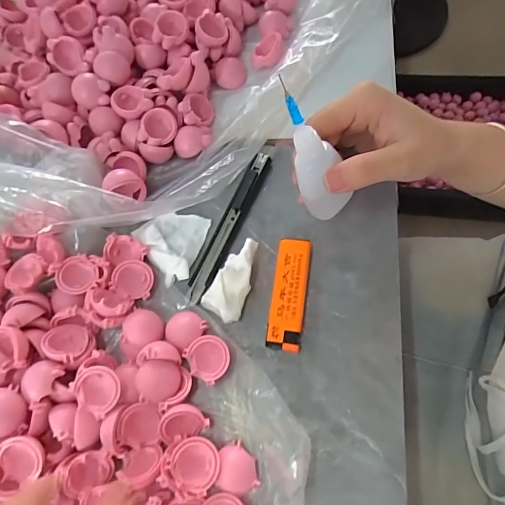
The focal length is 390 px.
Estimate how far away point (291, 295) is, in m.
0.27
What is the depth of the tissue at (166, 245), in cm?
30.6
